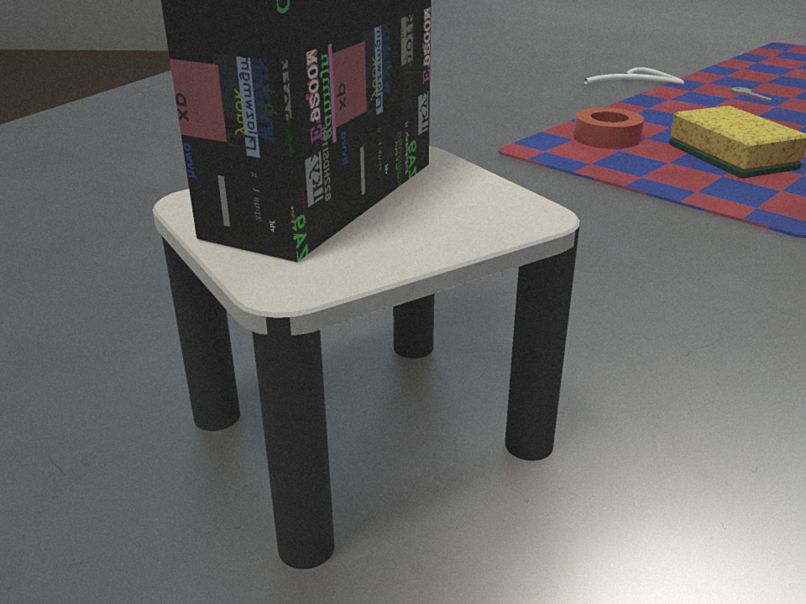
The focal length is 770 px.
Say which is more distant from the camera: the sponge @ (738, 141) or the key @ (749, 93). key
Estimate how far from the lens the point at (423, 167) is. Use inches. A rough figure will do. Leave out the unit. 13
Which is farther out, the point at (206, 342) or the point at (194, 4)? point at (206, 342)
